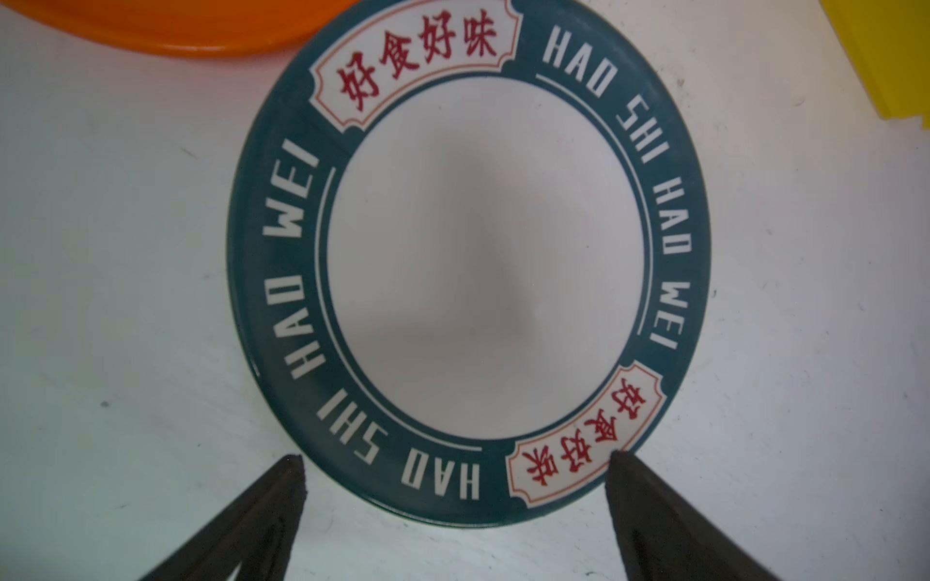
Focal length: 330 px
Right now, the orange plate located at (176, 24) is 14.2 centimeters from the gripper tips.
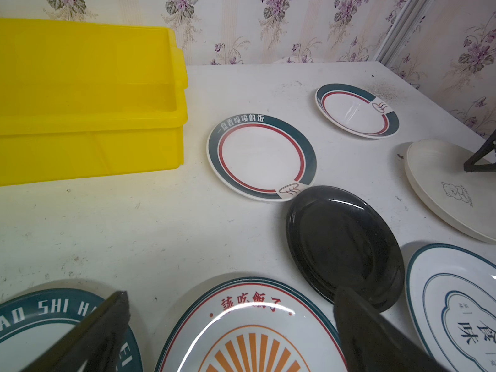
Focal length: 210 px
Right now, the blue-lined plate located at (470, 316) is 33.7 centimeters from the gripper tips.
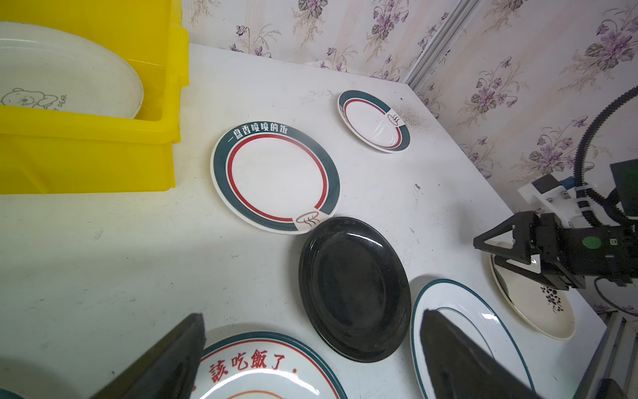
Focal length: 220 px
Right now, the black plate located at (356, 287) is 19.5 centimeters from the gripper tips.
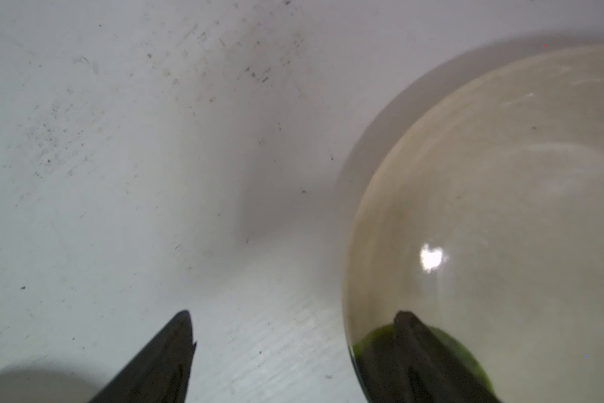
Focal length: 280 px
Right now, the cream plate located at (531, 223) is 9.6 centimeters from the gripper tips.
